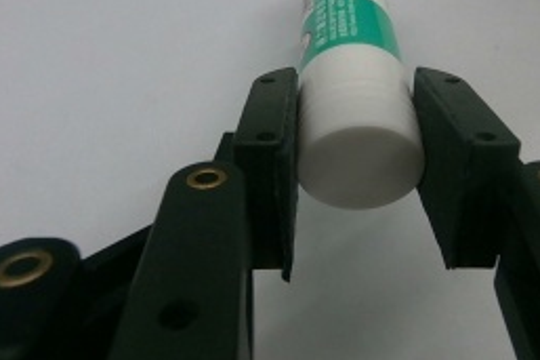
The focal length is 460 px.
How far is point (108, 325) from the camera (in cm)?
6.5
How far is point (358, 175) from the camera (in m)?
0.095
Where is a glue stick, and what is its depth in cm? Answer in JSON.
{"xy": [358, 129], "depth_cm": 8.9}
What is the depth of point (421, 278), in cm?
13.1
